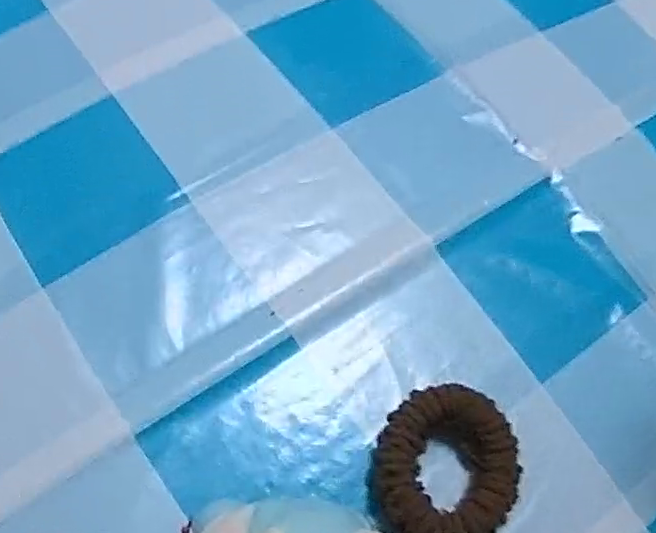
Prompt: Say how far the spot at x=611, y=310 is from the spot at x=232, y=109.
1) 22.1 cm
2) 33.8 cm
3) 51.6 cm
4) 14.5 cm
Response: 4

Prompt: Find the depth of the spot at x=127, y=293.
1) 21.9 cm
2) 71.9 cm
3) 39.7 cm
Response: 1

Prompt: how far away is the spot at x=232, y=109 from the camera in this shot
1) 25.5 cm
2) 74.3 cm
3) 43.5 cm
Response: 1

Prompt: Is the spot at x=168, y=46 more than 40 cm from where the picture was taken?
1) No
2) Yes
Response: 1

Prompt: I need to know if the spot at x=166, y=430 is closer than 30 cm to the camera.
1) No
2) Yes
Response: 2

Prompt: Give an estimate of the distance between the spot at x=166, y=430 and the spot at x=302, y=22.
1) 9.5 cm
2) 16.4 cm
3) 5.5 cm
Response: 2

